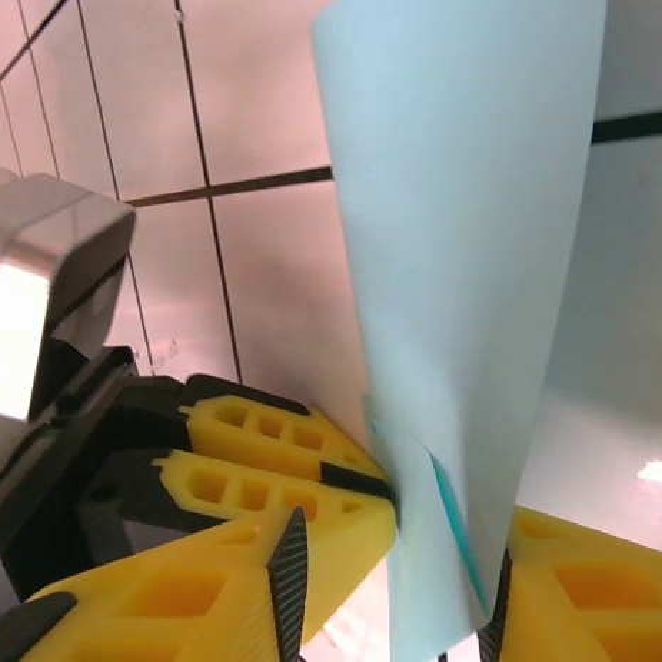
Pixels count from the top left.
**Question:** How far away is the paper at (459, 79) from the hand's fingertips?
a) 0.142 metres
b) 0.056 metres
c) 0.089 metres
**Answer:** c

